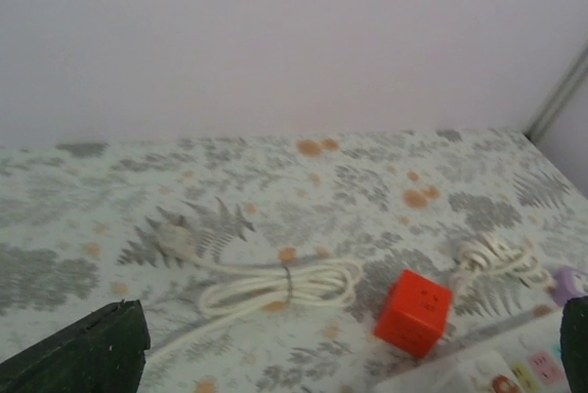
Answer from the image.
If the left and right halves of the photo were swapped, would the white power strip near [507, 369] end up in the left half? Yes
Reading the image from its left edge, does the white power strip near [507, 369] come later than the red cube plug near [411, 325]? Yes
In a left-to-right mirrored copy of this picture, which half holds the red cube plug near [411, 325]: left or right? Left
